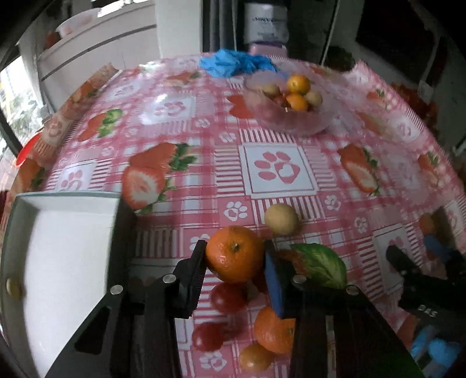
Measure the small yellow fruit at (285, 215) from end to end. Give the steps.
Physical span ≈ 2.5 cm
Edges: (270, 229), (294, 208)
Span in pixels = √((294 - 270)² + (229 - 208)²) = 32 px
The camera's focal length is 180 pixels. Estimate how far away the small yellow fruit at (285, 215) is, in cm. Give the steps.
Distance from the camera = focal length · physical span / span in pixels = 180 · 2.5 / 32 = 14.1 cm
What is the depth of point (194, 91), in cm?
26.2
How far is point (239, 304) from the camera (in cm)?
10.4
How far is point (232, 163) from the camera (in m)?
0.182
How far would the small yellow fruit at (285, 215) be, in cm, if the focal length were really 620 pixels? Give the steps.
Distance from the camera = focal length · physical span / span in pixels = 620 · 2.5 / 32 = 48.4 cm
